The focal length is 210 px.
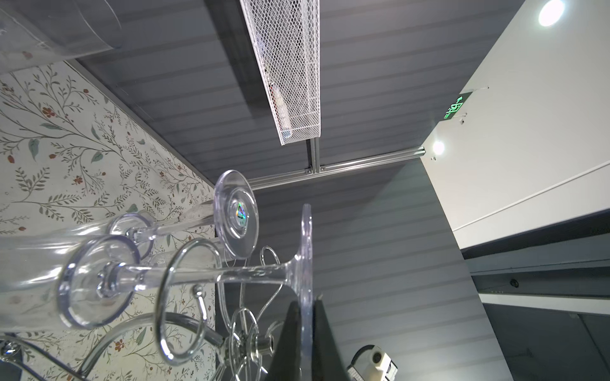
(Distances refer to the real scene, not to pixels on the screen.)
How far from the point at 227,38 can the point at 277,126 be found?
0.190 meters

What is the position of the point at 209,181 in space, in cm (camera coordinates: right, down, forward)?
(-40.6, -3.6, 91.0)

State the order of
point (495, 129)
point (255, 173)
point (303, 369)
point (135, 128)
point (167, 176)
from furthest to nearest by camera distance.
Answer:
point (495, 129) > point (255, 173) > point (167, 176) > point (135, 128) > point (303, 369)

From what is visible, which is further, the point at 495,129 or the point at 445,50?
the point at 495,129

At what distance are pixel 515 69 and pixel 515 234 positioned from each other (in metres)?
1.266

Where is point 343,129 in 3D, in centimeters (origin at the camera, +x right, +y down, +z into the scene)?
(13.7, -20.4, 76.4)

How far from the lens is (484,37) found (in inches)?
20.90

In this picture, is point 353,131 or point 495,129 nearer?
point 353,131

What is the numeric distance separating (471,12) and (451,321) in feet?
2.779

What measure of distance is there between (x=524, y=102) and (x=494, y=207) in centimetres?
86.1

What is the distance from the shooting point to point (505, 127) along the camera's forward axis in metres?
1.718

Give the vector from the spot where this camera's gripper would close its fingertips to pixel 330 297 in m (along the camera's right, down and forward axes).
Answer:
(0.094, 0.320, 0.701)

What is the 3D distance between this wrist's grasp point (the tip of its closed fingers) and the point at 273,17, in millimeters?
371

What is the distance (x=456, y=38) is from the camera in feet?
1.700

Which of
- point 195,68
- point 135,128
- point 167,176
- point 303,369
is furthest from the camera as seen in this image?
point 167,176

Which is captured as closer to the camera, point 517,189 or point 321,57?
point 321,57

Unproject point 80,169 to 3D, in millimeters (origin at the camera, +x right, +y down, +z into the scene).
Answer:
(-401, -35, 380)

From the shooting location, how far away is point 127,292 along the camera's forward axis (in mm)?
127

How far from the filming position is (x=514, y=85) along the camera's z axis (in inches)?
62.86

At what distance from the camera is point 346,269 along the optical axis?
2.704ft

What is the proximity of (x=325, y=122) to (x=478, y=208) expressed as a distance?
222.3 centimetres

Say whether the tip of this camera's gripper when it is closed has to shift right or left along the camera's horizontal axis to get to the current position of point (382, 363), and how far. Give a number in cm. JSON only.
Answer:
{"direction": "right", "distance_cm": 14.9}

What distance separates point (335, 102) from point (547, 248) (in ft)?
9.035

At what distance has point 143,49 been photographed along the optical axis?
0.432 m

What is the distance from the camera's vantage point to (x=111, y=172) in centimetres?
44.1

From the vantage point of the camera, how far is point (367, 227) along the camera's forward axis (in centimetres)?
87.7

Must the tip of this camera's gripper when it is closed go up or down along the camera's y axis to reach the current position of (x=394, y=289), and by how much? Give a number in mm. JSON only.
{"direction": "down", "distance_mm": 289}
